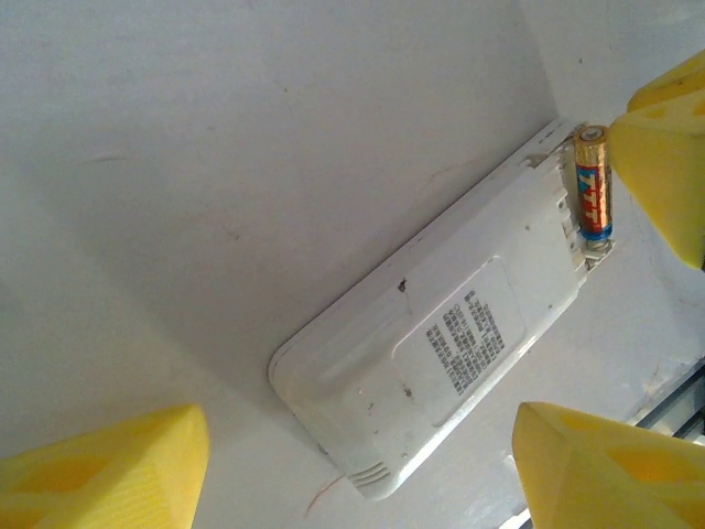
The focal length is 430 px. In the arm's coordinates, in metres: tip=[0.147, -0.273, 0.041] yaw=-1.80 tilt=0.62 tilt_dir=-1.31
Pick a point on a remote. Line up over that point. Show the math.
Remote: at (376, 374)
Spot straight below the gripper: (339, 408)
Gap right in the picture ≈ 0.010 m
Gap up in the picture ≈ 0.007 m
Picture right, in the arm's axes = (cos(yaw), sin(yaw)) = (cos(-1.80), sin(-1.80)) = (-0.227, -0.974)
Picture up, in the arm's axes = (-sin(yaw), cos(yaw)) = (0.974, -0.227)
Move = gap right × picture right + gap up × picture up = 0.010 × (-0.227, -0.974) + 0.007 × (0.974, -0.227) = (0.005, -0.011) m
New position = tip + move = (0.147, -0.273) + (0.005, -0.011) = (0.152, -0.284) m
Length of the move = √(0.005² + (-0.011)²) = 0.012 m
Lined up to begin with (within 0.02 m)? 0.012 < 0.02, so yes
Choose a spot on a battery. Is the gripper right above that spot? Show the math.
Battery: at (590, 182)
Spot straight below the gripper: (339, 408)
Gap right in the picture ≈ 0.085 m
Gap up in the picture ≈ 0.052 m
Picture right, in the arm's axes = (cos(yaw), sin(yaw)) = (cos(-1.80), sin(-1.80)) = (-0.227, -0.974)
Picture up, in the arm's axes = (-sin(yaw), cos(yaw)) = (0.974, -0.227)
Move = gap right × picture right + gap up × picture up = 0.085 × (-0.227, -0.974) + 0.052 × (0.974, -0.227) = (0.031, -0.095) m
New position = tip + move = (0.147, -0.273) + (0.031, -0.095) = (0.178, -0.368) m
Length of the move = √(0.031² + (-0.095)²) = 0.100 m
Lined up (within 0.02 m)? 0.100 ≥ 0.02, so no
